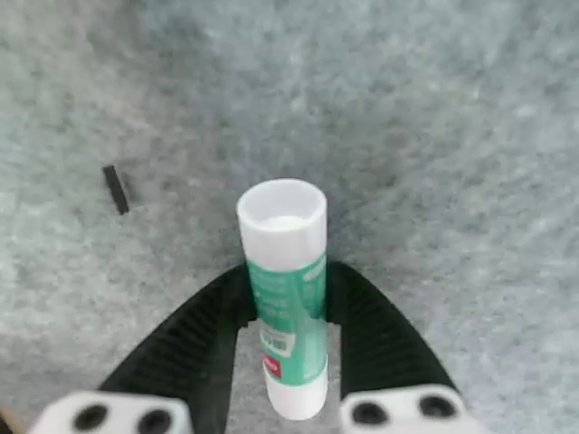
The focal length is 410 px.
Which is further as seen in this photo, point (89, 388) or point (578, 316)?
point (89, 388)

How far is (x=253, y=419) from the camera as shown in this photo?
178 millimetres

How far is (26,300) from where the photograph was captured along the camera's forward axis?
0.13 m

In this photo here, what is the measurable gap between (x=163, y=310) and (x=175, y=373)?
0.04 m

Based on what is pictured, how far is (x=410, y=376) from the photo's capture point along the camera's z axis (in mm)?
85

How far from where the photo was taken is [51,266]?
12.0cm

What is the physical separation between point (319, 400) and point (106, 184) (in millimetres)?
107

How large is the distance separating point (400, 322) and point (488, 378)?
7.2 centimetres

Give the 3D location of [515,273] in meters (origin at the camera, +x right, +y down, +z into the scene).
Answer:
(0.064, 0.017, 0.115)

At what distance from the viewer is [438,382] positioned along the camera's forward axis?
0.08 metres

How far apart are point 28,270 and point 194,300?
2.11 inches

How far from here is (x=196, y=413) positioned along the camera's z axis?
0.08m

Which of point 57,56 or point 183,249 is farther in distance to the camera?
point 183,249

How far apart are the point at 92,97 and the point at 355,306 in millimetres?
79

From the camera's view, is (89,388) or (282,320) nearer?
(282,320)

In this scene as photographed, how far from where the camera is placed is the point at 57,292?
0.13 metres

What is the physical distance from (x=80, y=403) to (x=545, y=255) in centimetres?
11.5

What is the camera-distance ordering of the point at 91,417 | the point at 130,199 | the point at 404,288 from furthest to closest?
the point at 404,288 > the point at 130,199 > the point at 91,417

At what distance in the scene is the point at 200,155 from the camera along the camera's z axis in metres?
0.10

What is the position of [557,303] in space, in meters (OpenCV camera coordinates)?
(0.079, 0.027, 0.120)

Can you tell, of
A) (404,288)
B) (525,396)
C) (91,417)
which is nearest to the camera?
(91,417)

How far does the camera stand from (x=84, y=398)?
76mm

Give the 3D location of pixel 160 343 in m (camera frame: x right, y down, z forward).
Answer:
(-0.029, 0.031, 0.097)
